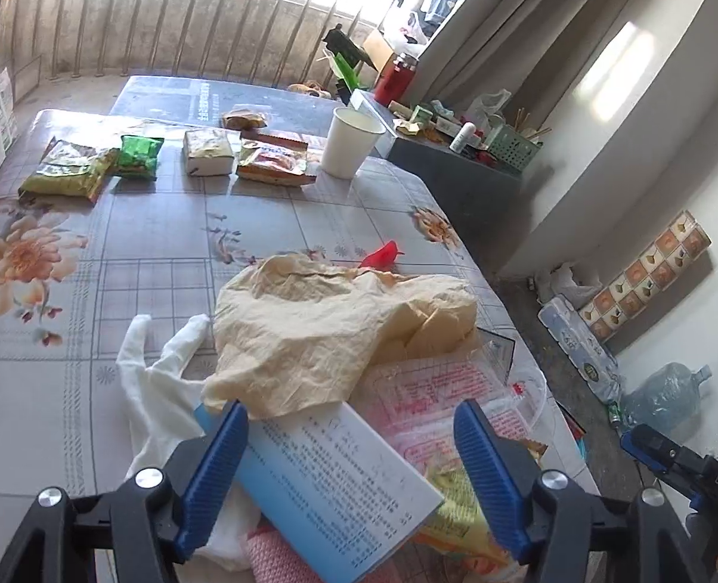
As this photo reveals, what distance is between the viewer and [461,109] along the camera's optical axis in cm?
119.1

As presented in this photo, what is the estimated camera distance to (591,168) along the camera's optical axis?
1082 mm

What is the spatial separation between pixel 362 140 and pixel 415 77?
85.9 centimetres

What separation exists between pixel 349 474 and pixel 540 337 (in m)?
1.39

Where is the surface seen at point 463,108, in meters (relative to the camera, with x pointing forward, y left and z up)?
(1.188, -0.384, 0.672)

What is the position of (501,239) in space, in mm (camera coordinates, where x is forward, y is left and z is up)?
(1426, -588, 221)

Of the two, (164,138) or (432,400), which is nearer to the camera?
(432,400)

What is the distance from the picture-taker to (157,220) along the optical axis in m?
0.31

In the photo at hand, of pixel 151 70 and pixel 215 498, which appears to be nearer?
pixel 215 498

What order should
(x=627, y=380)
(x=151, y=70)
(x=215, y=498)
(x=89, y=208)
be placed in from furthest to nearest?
(x=151, y=70) → (x=627, y=380) → (x=89, y=208) → (x=215, y=498)

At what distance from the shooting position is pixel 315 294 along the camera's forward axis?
265mm

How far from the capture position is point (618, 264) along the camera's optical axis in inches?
57.84

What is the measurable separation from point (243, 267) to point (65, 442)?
21.0 centimetres

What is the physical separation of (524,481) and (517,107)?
5.112ft

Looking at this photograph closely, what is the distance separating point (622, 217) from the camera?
1422mm

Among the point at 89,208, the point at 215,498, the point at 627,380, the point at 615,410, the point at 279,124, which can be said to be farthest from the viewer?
the point at 627,380

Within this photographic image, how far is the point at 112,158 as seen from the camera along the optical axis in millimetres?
321

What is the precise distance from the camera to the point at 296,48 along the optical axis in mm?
1764

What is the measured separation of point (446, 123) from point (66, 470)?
1220mm

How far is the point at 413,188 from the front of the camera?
56.4 cm

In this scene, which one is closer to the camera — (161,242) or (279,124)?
(161,242)

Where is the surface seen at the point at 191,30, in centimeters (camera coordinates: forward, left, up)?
(144.0, 86.7, 142.0)

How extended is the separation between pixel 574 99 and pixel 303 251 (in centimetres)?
132.3
